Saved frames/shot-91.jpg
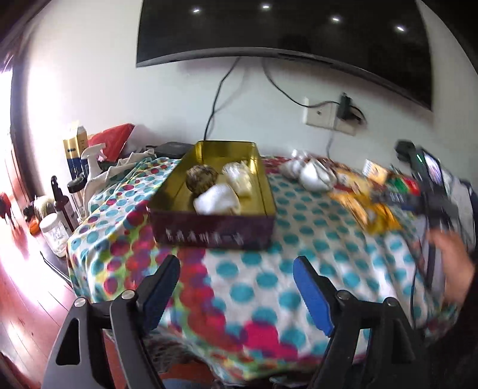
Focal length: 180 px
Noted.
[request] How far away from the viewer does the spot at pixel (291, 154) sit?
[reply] 55.2 cm
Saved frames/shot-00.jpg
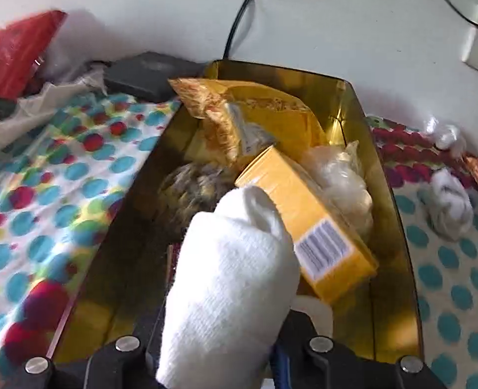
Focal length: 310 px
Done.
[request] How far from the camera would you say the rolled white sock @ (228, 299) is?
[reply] 7.4 cm
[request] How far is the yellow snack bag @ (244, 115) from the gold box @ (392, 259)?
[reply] 14.3 cm
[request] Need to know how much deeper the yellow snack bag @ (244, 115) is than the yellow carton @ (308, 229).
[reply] 8.3 cm
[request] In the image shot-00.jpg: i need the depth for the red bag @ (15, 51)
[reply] 33.8 cm
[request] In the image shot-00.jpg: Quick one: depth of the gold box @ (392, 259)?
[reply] 15.3 cm
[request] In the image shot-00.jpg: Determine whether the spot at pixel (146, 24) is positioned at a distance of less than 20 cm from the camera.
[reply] no
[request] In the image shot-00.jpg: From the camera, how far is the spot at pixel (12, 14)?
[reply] 40.6 cm
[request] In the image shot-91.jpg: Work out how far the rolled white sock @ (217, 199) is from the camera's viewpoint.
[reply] 23.3 cm
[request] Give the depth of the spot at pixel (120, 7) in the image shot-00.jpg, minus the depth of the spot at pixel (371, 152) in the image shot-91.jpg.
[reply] -10.5 cm
